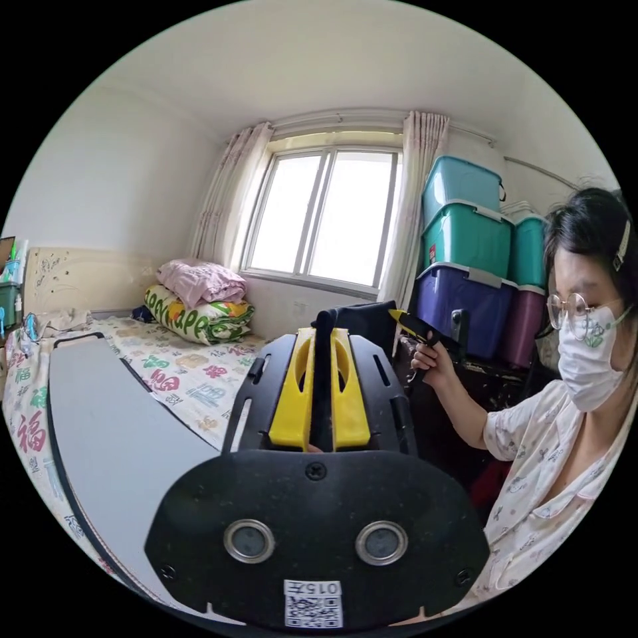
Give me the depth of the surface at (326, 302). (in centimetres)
144.0 centimetres
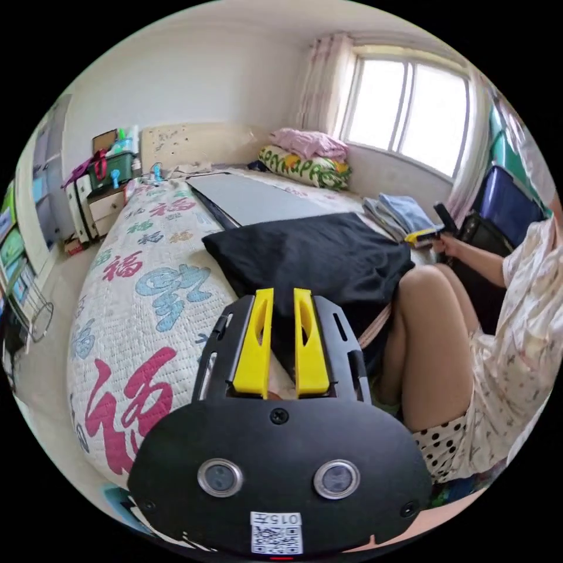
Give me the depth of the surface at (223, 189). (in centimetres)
77.9 centimetres
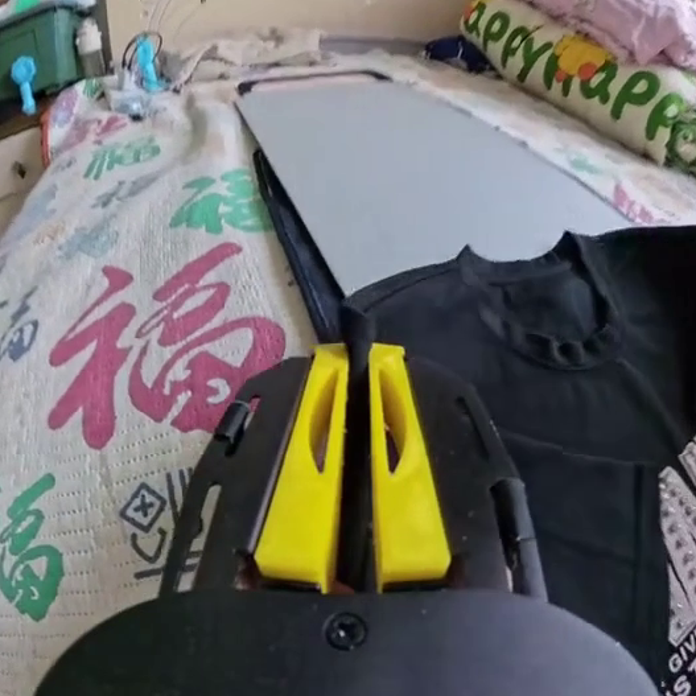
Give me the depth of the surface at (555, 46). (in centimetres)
86.1 centimetres
